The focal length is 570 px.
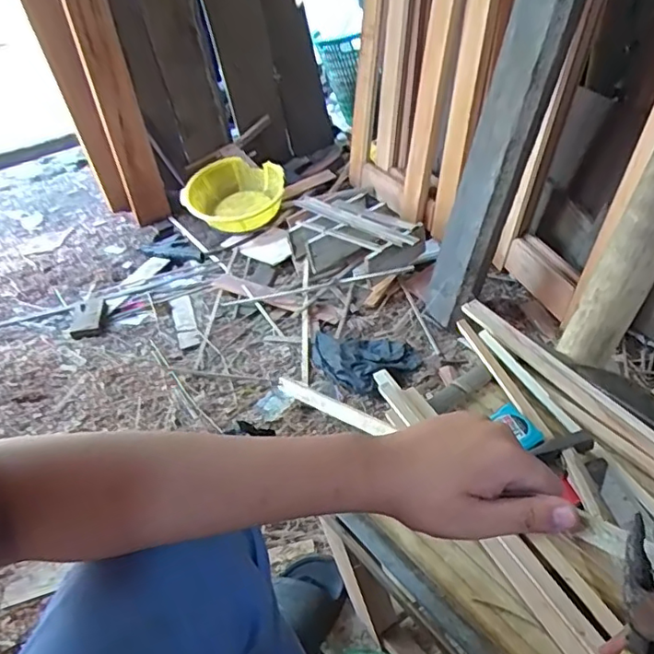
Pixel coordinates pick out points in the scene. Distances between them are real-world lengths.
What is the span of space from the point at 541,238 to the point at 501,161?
0.374 metres

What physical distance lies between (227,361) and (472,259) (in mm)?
602

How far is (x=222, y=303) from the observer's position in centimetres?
153.7

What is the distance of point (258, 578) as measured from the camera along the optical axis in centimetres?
42.0

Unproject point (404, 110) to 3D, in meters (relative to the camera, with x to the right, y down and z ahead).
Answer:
(0.231, -0.598, 1.675)

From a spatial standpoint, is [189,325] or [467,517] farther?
[189,325]

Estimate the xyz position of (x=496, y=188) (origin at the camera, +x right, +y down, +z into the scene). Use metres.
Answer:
(0.351, -0.278, 1.169)

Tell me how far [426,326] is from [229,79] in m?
1.659

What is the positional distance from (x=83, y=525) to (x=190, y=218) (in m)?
1.654

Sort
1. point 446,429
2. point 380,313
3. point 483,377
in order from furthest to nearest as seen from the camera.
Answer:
1. point 380,313
2. point 483,377
3. point 446,429

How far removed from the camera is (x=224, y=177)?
1915 millimetres

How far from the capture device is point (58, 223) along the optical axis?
2037 mm

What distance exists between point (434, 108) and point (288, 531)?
1.121 metres

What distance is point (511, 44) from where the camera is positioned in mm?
1099

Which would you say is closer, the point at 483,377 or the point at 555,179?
the point at 483,377

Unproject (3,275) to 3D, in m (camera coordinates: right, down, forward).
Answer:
(-0.876, -0.127, 1.718)

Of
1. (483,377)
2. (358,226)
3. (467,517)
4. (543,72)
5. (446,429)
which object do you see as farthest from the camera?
(358,226)

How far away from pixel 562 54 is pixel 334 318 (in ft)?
2.362

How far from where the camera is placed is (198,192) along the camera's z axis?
6.004 feet

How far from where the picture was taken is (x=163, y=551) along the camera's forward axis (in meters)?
0.393

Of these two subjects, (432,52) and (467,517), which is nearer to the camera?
(467,517)

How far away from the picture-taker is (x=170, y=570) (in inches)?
15.40

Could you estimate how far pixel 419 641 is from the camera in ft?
2.481
